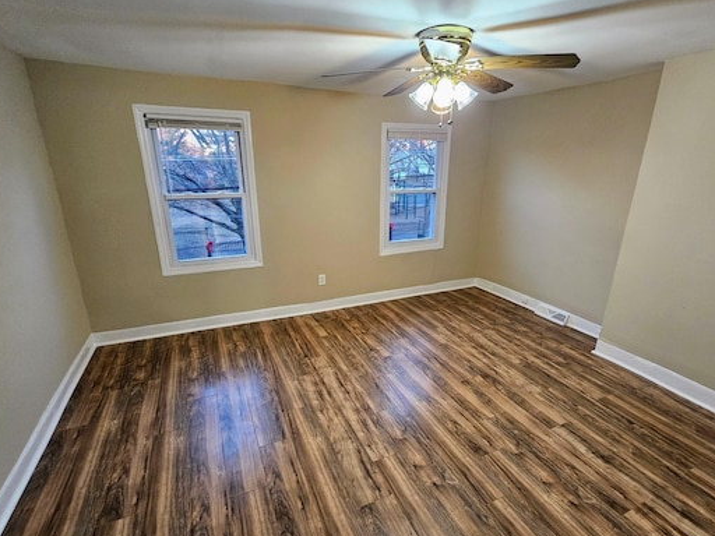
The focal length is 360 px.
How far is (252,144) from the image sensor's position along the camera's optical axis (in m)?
3.41

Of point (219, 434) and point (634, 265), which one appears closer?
point (219, 434)

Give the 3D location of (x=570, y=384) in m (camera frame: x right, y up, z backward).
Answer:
(1.63, -0.89, -2.61)

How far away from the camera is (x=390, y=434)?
7.12 ft

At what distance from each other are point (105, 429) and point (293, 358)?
131 cm

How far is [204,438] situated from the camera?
2.19 metres

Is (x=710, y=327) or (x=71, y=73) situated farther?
(x=71, y=73)

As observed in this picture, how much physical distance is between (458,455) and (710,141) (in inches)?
100

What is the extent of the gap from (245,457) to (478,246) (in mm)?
3723

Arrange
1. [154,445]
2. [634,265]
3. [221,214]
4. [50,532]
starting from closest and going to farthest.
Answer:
[50,532]
[154,445]
[634,265]
[221,214]

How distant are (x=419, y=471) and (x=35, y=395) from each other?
7.32 feet

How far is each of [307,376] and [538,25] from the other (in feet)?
8.62

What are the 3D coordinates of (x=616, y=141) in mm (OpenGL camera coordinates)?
(2220, 1071, -3000)

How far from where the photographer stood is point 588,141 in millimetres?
3230

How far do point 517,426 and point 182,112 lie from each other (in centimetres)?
351

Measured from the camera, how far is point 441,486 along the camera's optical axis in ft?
5.89

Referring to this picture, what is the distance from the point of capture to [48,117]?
2.88m

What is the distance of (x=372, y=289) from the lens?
4286mm

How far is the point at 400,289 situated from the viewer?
443 cm

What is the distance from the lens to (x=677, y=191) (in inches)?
94.9

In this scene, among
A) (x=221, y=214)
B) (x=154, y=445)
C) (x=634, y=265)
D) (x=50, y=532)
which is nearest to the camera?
(x=50, y=532)

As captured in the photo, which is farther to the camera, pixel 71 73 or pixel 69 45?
pixel 71 73

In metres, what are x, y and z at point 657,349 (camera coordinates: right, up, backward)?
(2.32, -0.63, -2.61)
